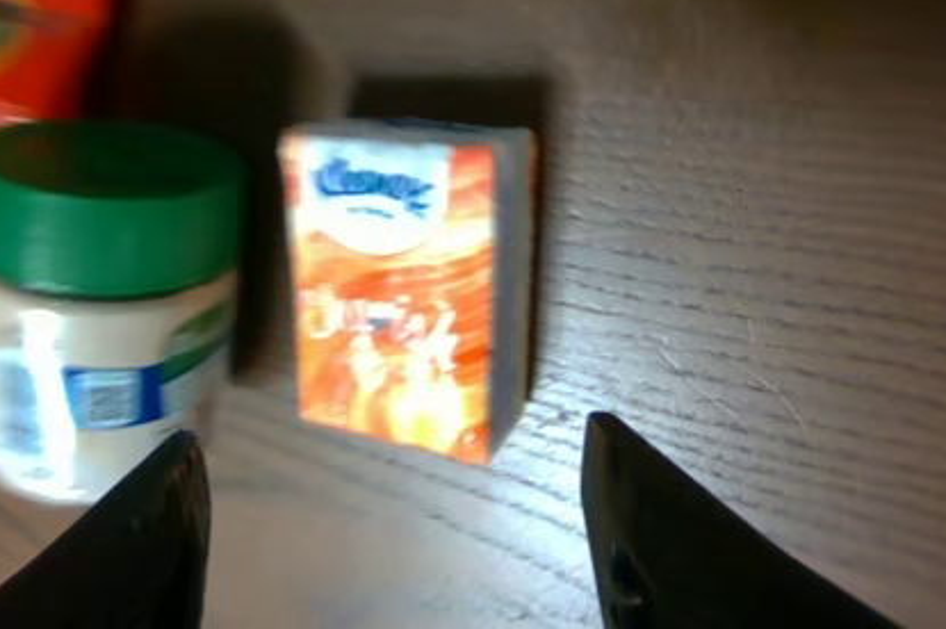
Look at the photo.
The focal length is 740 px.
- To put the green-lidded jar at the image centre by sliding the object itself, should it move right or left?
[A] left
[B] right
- B
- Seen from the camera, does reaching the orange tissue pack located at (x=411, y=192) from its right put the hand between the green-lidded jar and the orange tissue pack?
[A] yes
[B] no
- B
